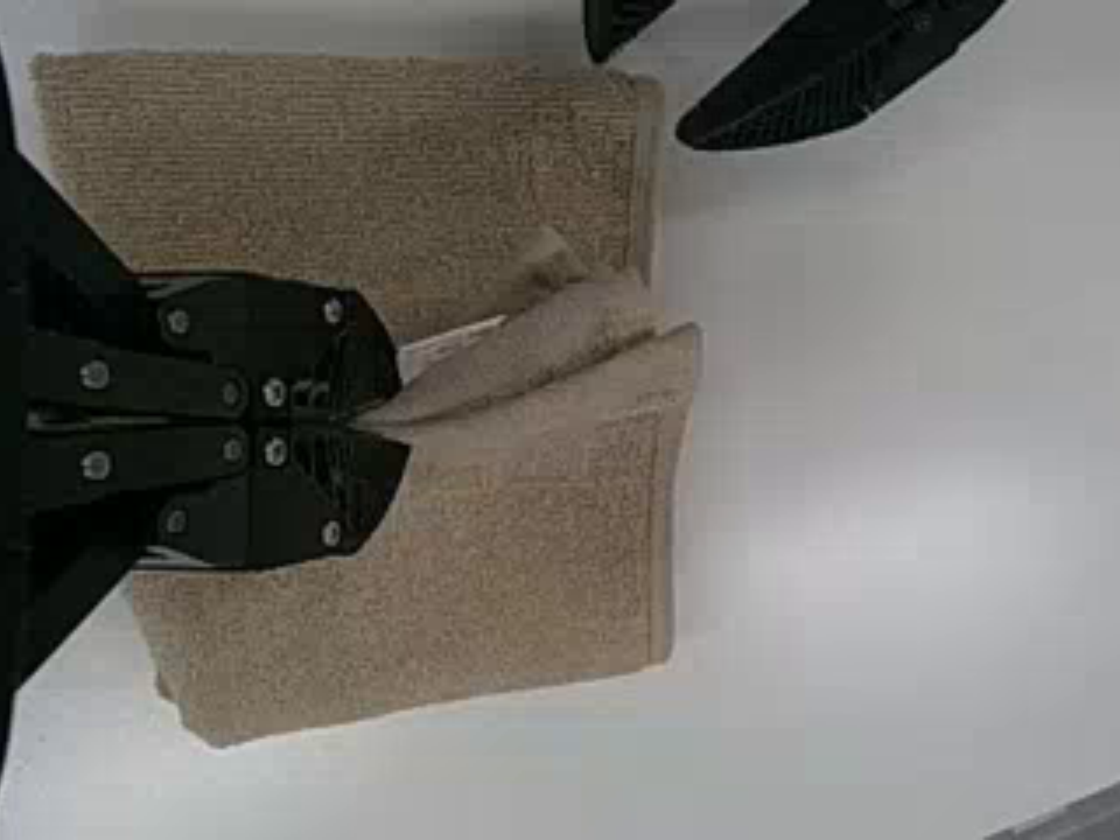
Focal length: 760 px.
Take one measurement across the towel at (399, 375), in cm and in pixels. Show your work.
Real span ≈ 21.2 cm
Edges: (342, 59), (457, 697)
Apparent span = √((457 − 342)² + (697 − 59)²) = 648 px
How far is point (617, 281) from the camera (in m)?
0.245
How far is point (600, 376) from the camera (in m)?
0.241
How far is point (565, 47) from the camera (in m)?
0.246
